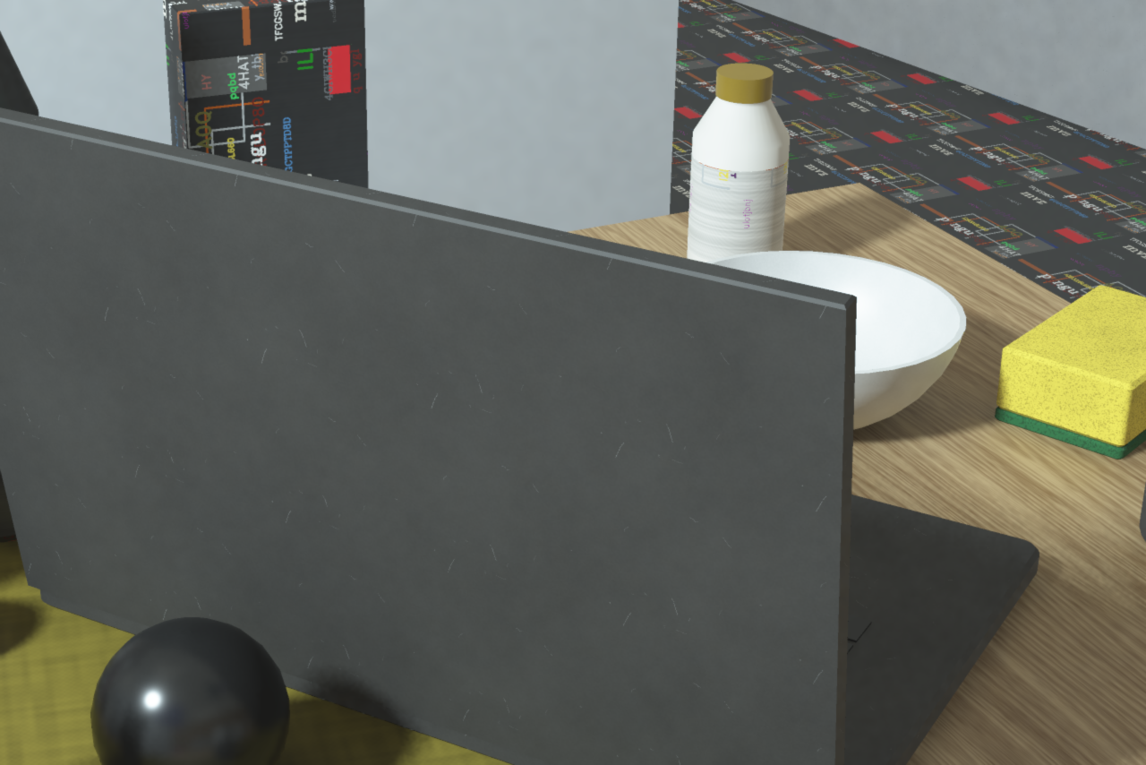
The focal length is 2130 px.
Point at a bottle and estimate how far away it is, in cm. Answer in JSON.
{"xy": [739, 168], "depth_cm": 112.8}
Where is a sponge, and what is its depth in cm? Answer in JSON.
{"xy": [1081, 374], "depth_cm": 98.3}
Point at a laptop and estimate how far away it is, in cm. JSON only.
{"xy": [466, 466], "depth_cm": 69.1}
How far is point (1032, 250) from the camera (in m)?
3.657
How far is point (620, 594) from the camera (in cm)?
68.6
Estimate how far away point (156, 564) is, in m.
0.798
